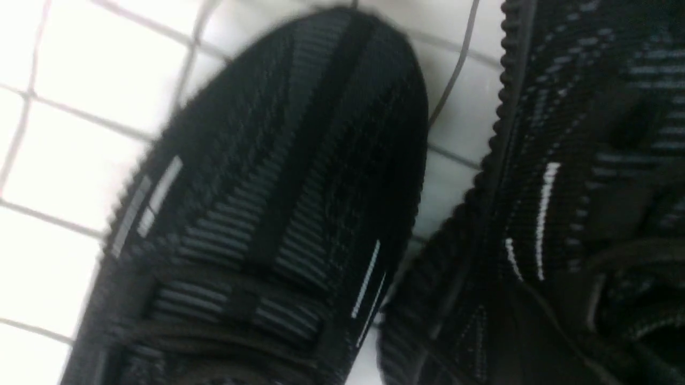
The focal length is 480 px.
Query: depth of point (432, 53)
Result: Maybe 0.210 m.
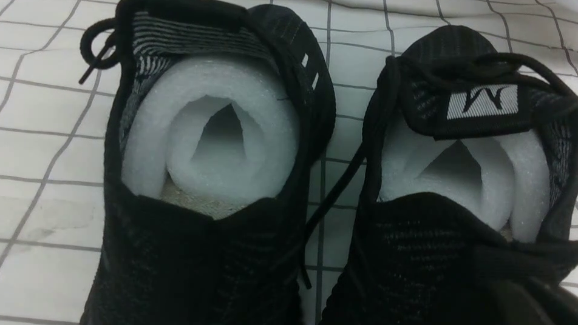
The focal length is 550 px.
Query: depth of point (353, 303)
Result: Maybe 0.195 m.
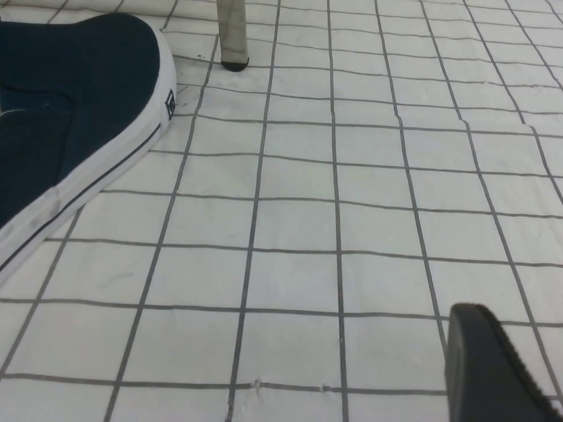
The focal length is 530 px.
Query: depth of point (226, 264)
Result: Maybe 0.322 m.
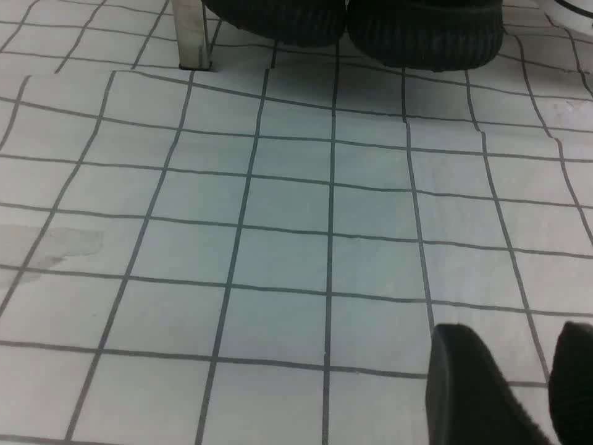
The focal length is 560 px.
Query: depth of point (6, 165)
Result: Maybe 0.312 m.
